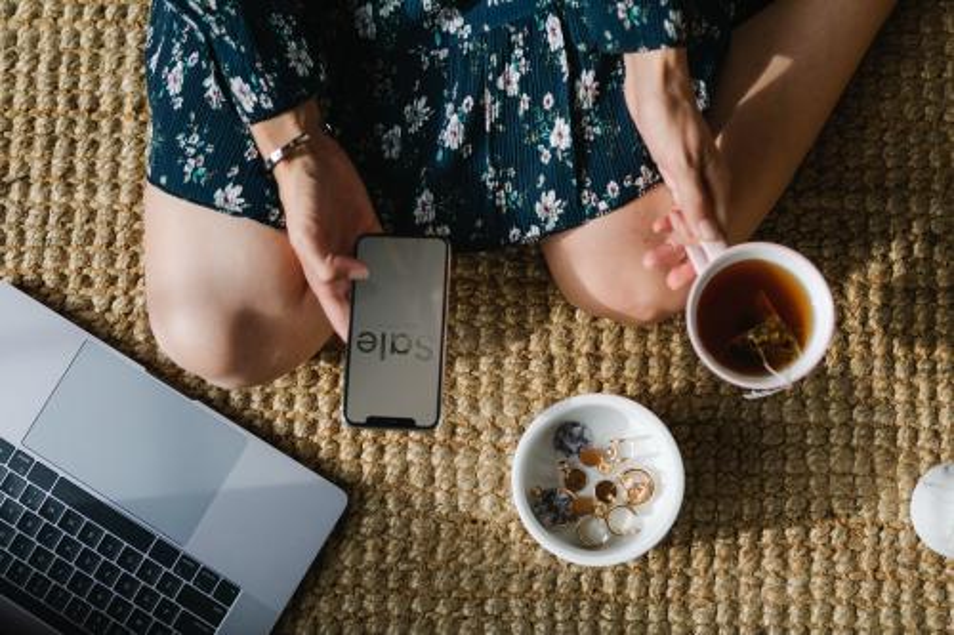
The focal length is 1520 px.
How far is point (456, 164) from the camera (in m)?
1.13
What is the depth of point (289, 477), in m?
1.23
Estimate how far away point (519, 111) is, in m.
1.12
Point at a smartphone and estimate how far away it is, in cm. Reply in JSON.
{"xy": [397, 332], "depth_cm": 113.6}
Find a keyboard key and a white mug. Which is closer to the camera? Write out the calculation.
Keyboard key: pixel (103, 515), depth ≈ 122.5 cm
White mug: pixel (800, 271), depth ≈ 106.3 cm
Comparison: 106.3 < 122.5
Closer to the camera: white mug
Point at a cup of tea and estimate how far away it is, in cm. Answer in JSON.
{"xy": [758, 313], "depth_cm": 107.8}
